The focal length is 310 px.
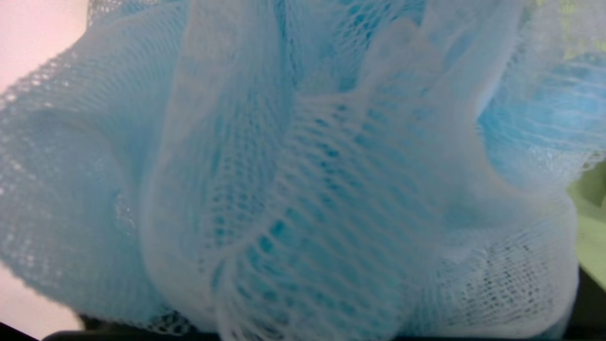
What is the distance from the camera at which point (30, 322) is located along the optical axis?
25.1cm

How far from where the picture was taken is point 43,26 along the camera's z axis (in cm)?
15.5

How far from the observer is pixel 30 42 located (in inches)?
6.30

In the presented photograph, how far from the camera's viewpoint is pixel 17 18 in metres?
0.157

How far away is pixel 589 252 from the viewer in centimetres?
12.1

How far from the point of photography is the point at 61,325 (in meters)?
0.241
